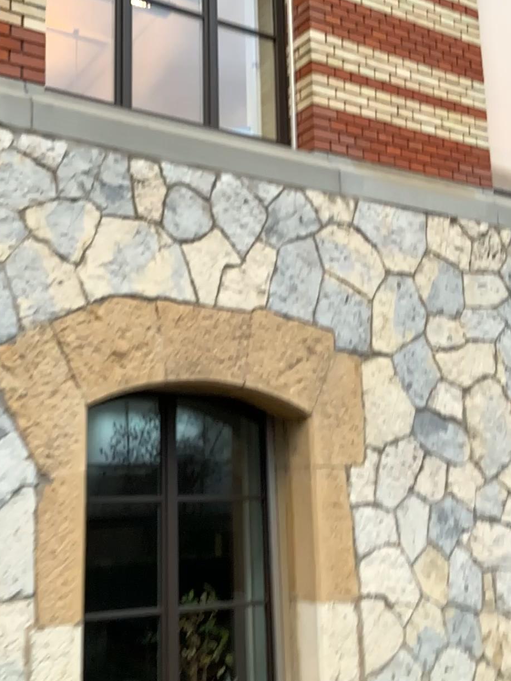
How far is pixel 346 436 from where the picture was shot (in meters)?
4.95

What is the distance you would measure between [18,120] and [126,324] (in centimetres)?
111

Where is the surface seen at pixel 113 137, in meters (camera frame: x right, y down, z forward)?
(-0.72, -1.04, 4.47)

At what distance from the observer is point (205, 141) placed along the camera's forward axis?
4.78m

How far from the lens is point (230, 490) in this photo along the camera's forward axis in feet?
16.4

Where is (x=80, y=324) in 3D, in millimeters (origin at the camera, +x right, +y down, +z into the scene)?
(-826, -76, 4167)

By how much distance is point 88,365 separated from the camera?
13.7 ft

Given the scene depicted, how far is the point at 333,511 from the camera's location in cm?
482

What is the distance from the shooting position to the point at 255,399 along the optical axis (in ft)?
15.6

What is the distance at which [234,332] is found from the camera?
15.2 ft

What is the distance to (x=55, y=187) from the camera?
13.9 feet

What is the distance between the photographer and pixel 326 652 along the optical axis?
470 cm

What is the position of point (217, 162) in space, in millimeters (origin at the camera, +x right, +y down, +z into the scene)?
(-205, -970, 4802)

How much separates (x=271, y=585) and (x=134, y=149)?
246cm
